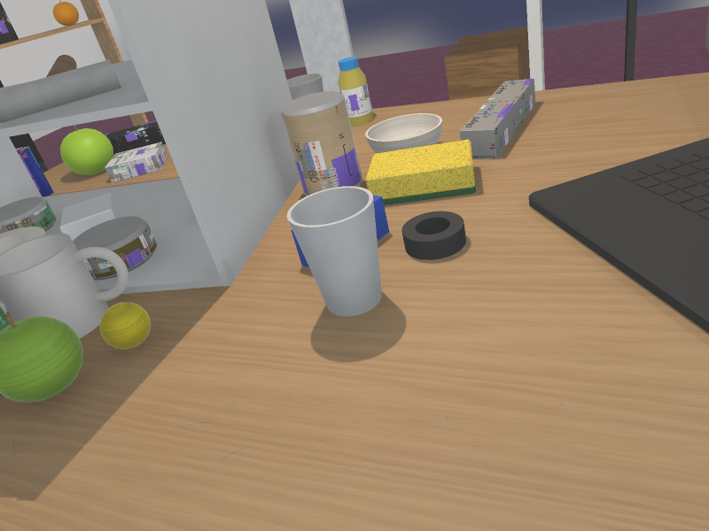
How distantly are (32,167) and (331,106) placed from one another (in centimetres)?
57.5

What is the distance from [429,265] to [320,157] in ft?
0.682

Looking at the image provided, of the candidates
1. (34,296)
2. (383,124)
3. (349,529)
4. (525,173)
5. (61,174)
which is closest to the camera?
(349,529)

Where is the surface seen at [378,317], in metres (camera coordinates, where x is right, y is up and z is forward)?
(0.019, -0.041, 0.430)

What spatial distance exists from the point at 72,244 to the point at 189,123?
0.506ft

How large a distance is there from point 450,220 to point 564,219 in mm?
98

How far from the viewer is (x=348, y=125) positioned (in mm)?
620

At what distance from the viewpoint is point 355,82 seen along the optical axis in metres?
0.838

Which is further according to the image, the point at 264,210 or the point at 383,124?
the point at 383,124

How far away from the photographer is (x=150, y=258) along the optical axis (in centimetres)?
59.5

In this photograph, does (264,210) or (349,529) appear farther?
(264,210)

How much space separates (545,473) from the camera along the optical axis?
284 mm

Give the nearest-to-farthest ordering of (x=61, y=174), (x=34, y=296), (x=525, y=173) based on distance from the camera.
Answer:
(x=34, y=296)
(x=525, y=173)
(x=61, y=174)

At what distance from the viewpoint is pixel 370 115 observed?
0.874 meters

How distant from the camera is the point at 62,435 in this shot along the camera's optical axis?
1.280 ft

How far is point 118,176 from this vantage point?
0.894 meters

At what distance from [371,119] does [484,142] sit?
28.3 cm

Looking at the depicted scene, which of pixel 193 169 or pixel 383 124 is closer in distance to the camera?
pixel 193 169

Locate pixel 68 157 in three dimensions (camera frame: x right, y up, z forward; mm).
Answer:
(-479, 181, 917)

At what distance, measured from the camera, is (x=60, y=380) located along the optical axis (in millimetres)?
414

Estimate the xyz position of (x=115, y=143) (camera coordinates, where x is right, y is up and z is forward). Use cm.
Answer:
(-44.5, 22.7, 101.9)

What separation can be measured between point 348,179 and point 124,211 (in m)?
0.327

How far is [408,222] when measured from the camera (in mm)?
513
